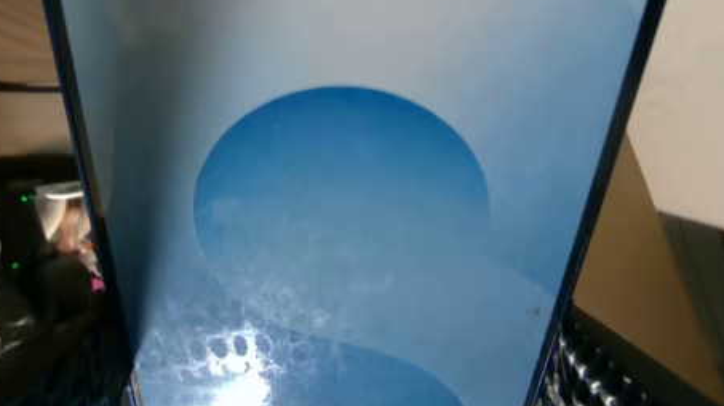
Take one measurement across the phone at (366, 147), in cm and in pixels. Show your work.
Physical size ~ 7.7 cm
Edges: (75, 147), (617, 147)
Size in pixels = 617 - 75 = 542 px
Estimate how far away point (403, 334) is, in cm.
8.8
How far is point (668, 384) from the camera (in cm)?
6.4
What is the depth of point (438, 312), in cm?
8.5
